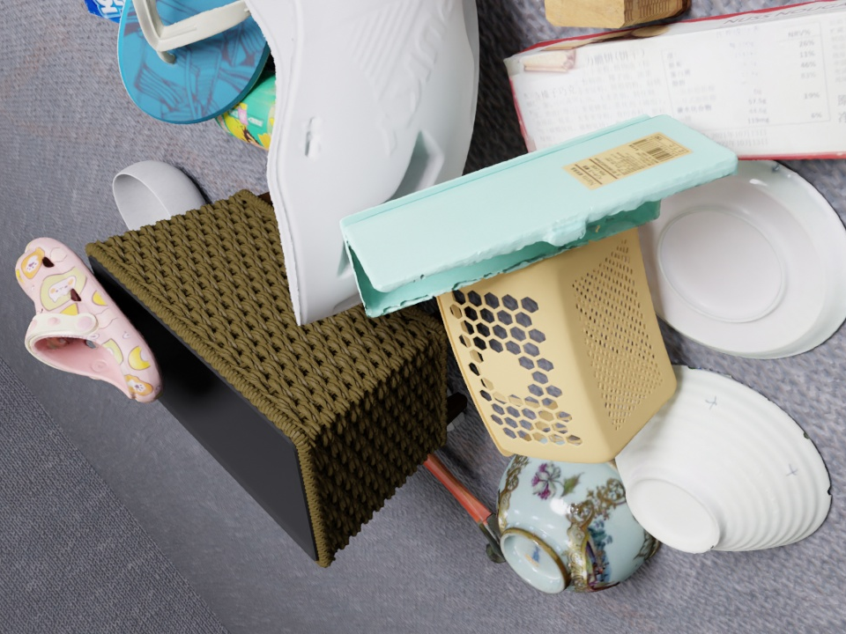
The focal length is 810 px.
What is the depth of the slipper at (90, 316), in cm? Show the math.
Edge pixels: (28, 242), (153, 401)
Actual span across the line of sight ≈ 18.2 cm
Apparent span = √((153 − 28)² + (401 − 242)²) = 202 px
Depth = focal length × actual span / apparent span = 810 × 18.2 / 202 = 73.0 cm
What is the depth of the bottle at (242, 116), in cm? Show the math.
Edge pixels: (267, 74), (267, 150)
Actual span across the line of sight ≈ 6.8 cm
Apparent span = 150 − 74 = 76 px
Depth = focal length × actual span / apparent span = 810 × 6.8 / 76 = 72.5 cm
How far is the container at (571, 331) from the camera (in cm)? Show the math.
Edge pixels: (468, 390), (658, 326)
Actual span across the line of sight ≈ 14.7 cm
Apparent span = √((658 − 468)² + (390 − 326)²) = 200 px
Depth = focal length × actual span / apparent span = 810 × 14.7 / 200 = 59.5 cm
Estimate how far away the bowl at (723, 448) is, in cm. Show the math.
Edge pixels: (615, 463), (825, 463)
Actual span across the line of sight ≈ 15.9 cm
Apparent span = 825 − 615 = 210 px
Depth = focal length × actual span / apparent span = 810 × 15.9 / 210 = 61.3 cm
